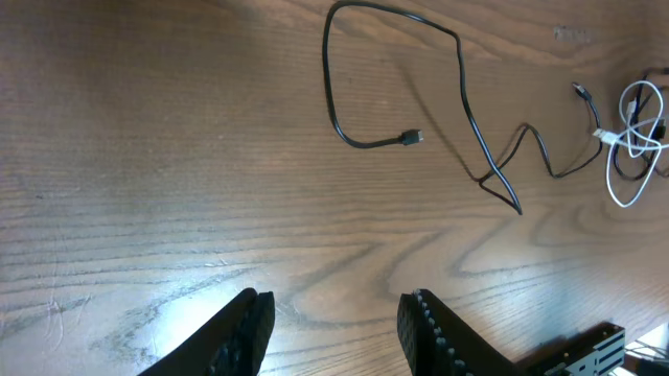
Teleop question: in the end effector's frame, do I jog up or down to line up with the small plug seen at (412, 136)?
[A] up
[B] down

[B]

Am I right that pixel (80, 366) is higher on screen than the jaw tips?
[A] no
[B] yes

[A]

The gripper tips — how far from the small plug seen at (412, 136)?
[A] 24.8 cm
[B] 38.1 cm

[A]

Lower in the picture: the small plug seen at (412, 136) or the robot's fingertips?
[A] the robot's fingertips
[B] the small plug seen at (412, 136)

[A]

